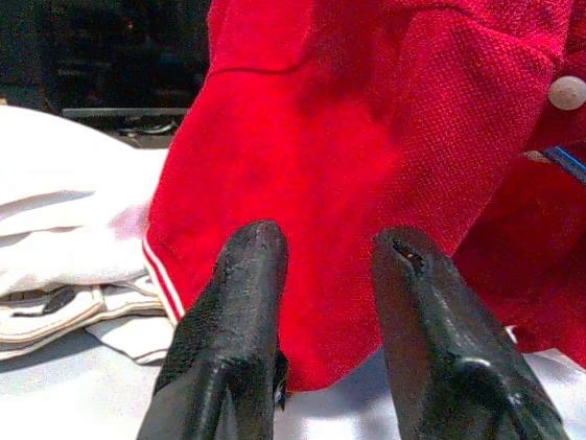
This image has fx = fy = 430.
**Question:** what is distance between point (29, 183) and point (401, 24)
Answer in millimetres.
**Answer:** 204 millimetres

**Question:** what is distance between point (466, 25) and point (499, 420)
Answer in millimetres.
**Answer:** 92 millimetres

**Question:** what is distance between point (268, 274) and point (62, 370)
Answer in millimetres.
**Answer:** 170 millimetres

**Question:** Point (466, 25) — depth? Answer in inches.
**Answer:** 4.2 inches

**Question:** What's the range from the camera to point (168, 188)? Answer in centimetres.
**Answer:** 20.2 centimetres

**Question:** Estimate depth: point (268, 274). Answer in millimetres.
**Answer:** 74 millimetres

